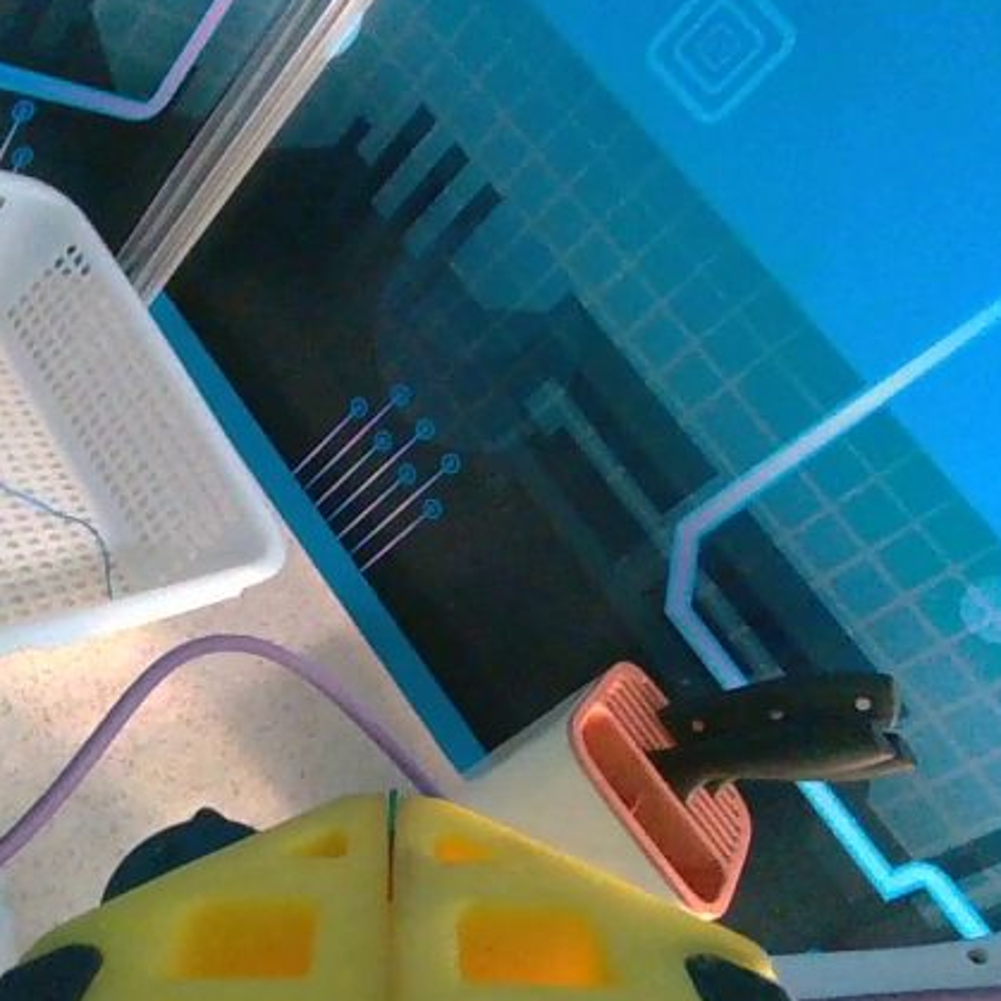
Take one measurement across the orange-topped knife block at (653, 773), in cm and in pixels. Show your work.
Actual span ~ 13.4 cm
Edge pixels: (590, 691), (737, 882)
Span in pixels = sqrt((737 - 590)**2 + (882 - 691)**2) = 241 px
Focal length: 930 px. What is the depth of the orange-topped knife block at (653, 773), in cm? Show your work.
Distance = focal length * actual span / span in pixels = 930 * 13.4 / 241 = 51.7 cm
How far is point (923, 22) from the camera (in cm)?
54.9
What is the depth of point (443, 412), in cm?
77.1
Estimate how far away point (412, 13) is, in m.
0.722
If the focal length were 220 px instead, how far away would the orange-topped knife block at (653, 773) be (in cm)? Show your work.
Distance = focal length * actual span / span in pixels = 220 * 13.4 / 241 = 12.2 cm
